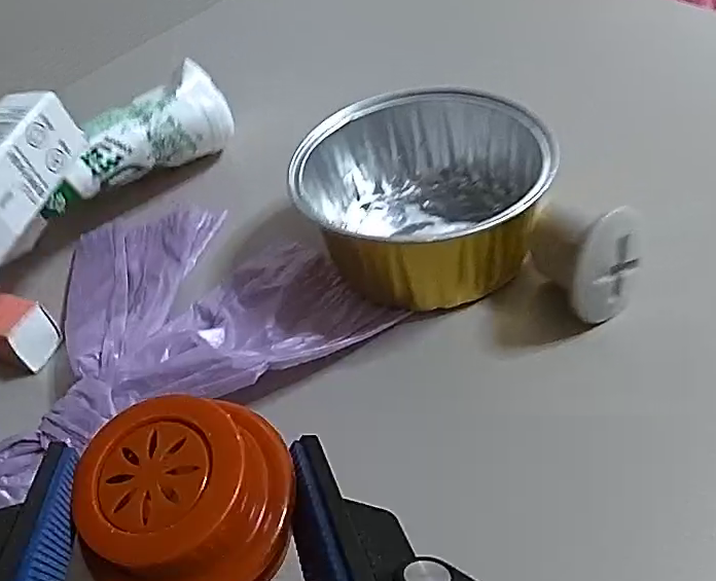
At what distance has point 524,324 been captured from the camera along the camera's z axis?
16.9cm

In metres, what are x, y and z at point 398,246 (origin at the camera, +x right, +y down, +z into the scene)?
(0.010, -0.011, 0.158)

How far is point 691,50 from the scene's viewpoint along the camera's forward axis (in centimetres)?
25.8

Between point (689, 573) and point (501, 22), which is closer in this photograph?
point (689, 573)

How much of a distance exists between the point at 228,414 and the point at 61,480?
0.032m

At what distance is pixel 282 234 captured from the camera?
0.711 ft

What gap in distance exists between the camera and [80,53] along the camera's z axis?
404 mm

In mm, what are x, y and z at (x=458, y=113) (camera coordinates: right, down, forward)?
(35, -58, 204)

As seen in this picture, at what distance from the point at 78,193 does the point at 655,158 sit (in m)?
0.223

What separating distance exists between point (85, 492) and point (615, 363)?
0.128 m

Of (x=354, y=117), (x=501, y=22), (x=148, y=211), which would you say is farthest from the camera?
(x=501, y=22)

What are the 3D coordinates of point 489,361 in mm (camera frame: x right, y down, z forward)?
(35, 18, 163)

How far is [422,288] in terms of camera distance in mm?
169

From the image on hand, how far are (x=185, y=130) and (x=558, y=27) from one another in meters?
0.197

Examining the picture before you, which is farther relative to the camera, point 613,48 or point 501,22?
point 501,22

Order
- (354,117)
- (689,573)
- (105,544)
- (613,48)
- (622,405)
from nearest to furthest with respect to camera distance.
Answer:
(105,544) < (689,573) < (622,405) < (354,117) < (613,48)

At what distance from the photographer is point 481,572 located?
124mm

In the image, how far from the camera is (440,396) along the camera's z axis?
0.158 m

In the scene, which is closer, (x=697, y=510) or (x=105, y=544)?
(x=105, y=544)

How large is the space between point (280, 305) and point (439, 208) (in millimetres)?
61

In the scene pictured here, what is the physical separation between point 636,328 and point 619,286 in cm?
1.3

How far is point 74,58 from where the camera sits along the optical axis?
1.320 feet

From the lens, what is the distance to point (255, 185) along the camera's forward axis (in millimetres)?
245
